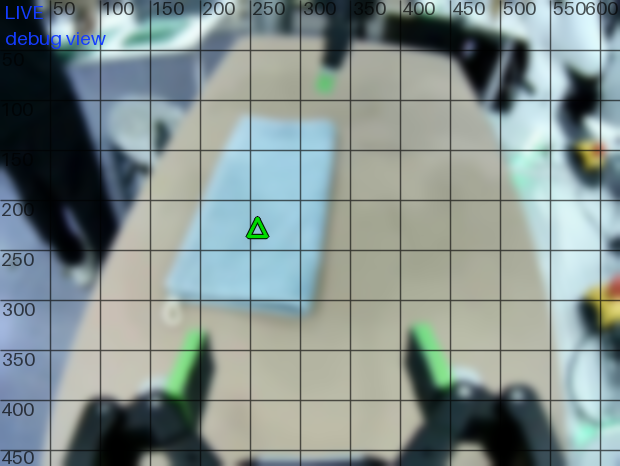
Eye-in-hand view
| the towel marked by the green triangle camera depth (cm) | 45.5 |
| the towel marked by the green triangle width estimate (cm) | 17.8 |
